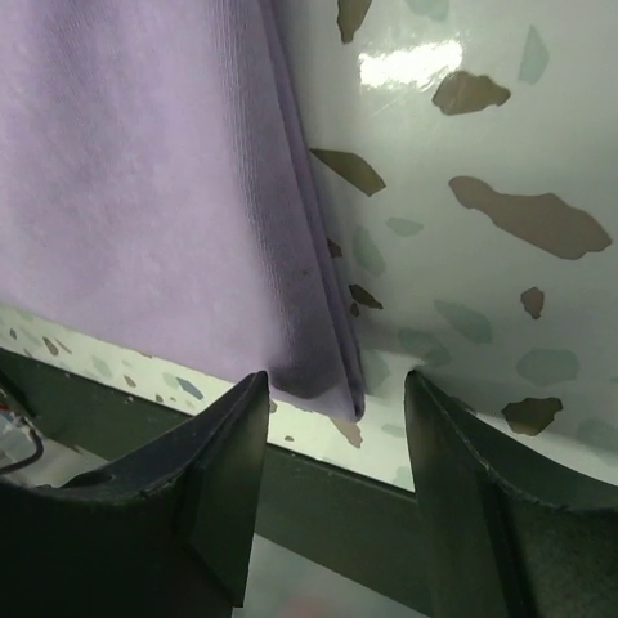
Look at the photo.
I need the approach-axis distance from the fingertips to the purple fabric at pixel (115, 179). A rough figure will do. Answer: 3cm
What direction, left or right, puts the gripper in line with the purple fabric? Answer: Left
